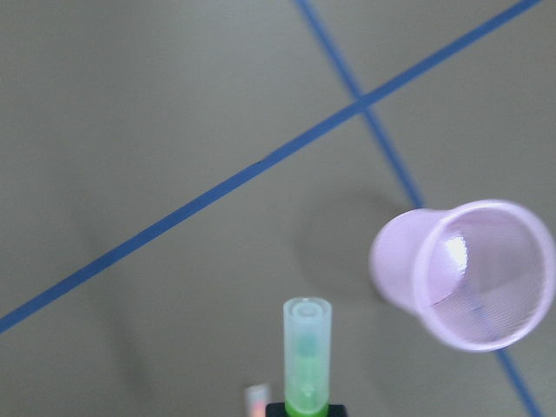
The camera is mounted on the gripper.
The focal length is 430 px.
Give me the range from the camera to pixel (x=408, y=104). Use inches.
14.2
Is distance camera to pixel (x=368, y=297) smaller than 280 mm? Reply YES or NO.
NO
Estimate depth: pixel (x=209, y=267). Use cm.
34.3
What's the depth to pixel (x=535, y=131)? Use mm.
371
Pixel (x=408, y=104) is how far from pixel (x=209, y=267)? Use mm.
214
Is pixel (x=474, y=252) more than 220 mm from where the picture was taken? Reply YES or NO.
YES
